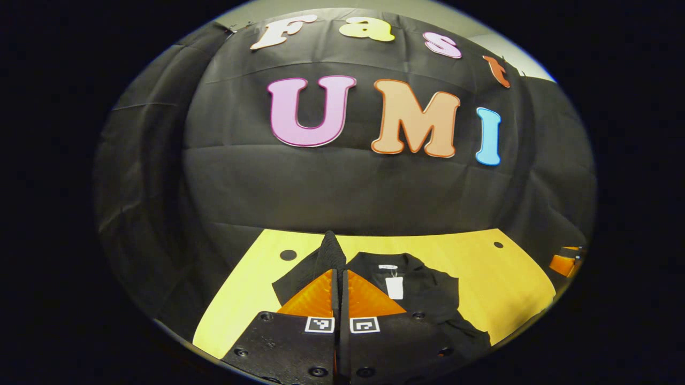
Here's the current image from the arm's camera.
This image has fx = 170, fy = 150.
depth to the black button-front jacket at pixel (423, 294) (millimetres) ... 300
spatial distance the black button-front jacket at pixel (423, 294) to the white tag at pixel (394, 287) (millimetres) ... 75
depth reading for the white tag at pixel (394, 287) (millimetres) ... 340
